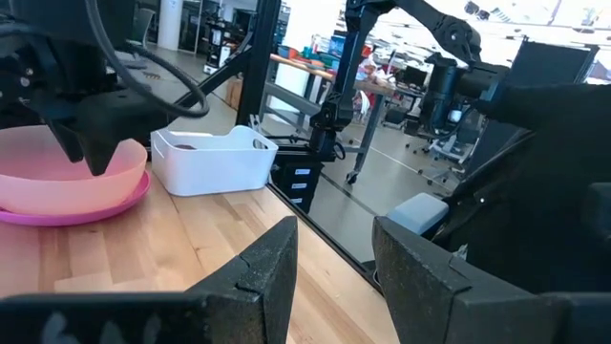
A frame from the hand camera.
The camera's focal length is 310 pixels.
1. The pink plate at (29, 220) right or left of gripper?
left
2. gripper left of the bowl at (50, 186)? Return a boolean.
false
